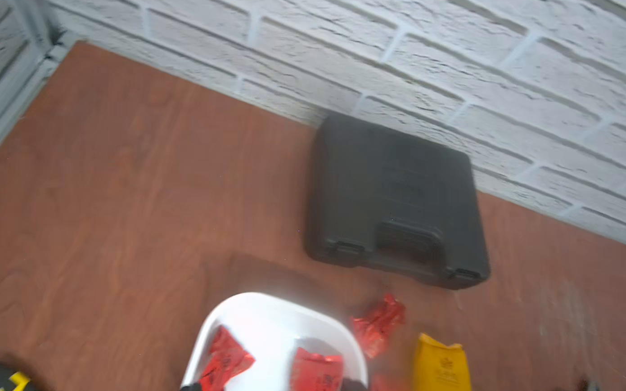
**Question:** As seen in the photo, which lies farther from the camera: the surface at (37, 42) or the surface at (17, 159)?
**Answer:** Looks like the surface at (37, 42).

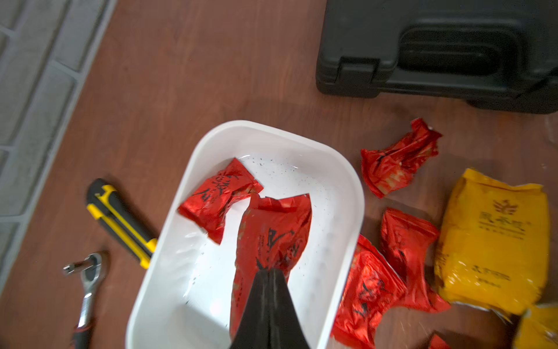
**Question:** As seen in the photo, which lies farther from the camera: the surface at (128, 87) or the surface at (318, 62)?
**Answer:** Looks like the surface at (128, 87).

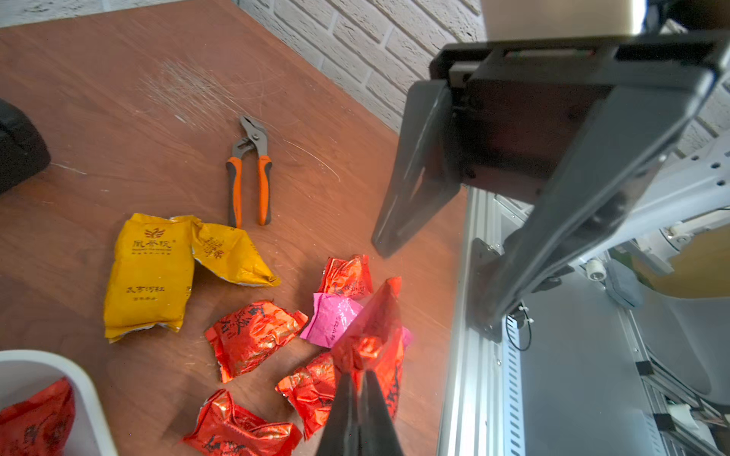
**Question:** As seen in the photo, which lies farther from the camera: the surface at (74, 74) or the surface at (362, 45)?
**Answer:** Looks like the surface at (362, 45).

